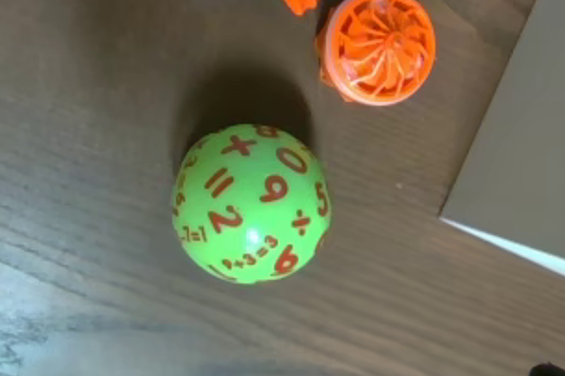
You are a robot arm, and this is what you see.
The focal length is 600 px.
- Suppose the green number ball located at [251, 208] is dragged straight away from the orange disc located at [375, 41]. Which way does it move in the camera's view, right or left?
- left
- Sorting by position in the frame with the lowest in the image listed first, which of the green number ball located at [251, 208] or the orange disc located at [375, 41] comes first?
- the green number ball
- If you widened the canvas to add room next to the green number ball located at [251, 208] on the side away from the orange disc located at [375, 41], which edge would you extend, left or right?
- left
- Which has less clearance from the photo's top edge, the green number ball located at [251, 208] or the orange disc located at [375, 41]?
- the orange disc
